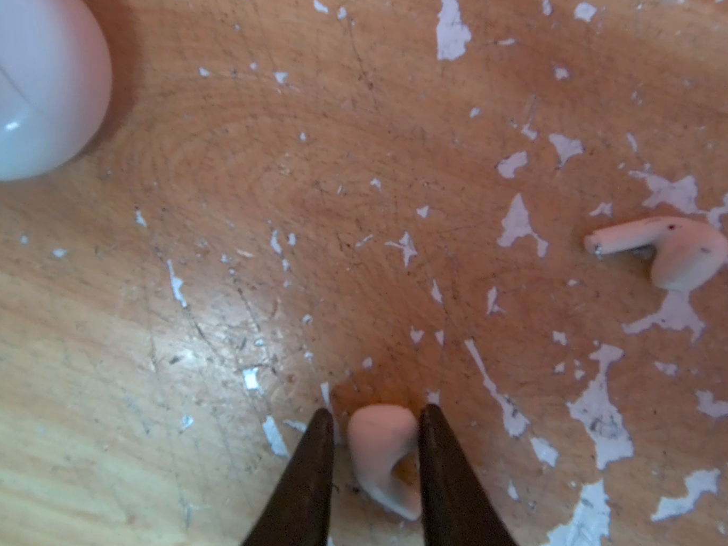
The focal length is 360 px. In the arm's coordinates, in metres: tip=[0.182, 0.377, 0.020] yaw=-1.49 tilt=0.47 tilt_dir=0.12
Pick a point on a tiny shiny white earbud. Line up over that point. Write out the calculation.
Tiny shiny white earbud: at (380, 457)
Going straight down, the gripper lands at: (375, 424)
Error right in the image ≈ 0.002 m
Error up in the image ≈ -0.007 m
Image right, in the arm's axes = (cos(yaw), sin(yaw)) = (cos(-1.49), sin(-1.49)) = (0.081, -0.997)
Image up, in the arm's axes = (-sin(yaw), cos(yaw)) = (0.997, 0.081)
Move = error right × image right + error up × image up = 0.002 × (0.081, -0.997) + (-0.007) × (0.997, 0.081) = (-0.007, -0.003) m
Goal = tip + move = (0.182, 0.377) + (-0.007, -0.003) = (0.175, 0.374) m
Distance to move = √((-0.007)² + (-0.003)²) = 0.008 m
Lined up before the move (within 0.02 m)? 0.008 < 0.02, so yes
